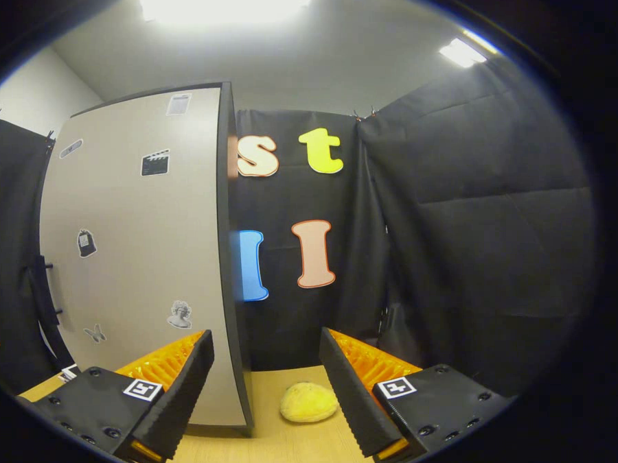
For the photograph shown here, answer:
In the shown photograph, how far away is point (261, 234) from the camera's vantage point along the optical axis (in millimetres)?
781

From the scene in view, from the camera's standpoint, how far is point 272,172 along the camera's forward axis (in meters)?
0.85

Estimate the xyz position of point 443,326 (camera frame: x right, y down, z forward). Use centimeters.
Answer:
(45.4, 32.7, 55.0)

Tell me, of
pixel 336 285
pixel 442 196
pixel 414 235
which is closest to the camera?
pixel 442 196

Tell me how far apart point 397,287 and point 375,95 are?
1092 mm

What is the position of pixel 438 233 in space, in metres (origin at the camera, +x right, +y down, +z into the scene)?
(0.421, 0.002, 0.620)

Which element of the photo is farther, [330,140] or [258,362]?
[330,140]

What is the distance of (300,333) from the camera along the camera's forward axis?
2.648 ft

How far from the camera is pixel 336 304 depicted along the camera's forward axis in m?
0.87

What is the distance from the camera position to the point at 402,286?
0.79 m

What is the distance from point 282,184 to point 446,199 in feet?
2.01

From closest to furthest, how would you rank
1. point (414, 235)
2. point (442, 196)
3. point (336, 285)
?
point (442, 196) → point (414, 235) → point (336, 285)

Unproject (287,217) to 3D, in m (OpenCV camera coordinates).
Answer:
(-0.083, -0.064, 0.847)

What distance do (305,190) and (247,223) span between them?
11.18 inches

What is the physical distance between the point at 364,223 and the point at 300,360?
71.9 cm

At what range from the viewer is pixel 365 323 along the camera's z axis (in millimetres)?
829

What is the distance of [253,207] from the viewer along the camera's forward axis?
0.81 m

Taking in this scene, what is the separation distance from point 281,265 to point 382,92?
3.613 ft

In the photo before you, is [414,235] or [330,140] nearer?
[414,235]

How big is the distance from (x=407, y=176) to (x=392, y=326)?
0.66m

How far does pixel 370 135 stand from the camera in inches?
36.88

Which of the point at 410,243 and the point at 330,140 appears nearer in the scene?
the point at 410,243

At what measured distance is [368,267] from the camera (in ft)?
2.87
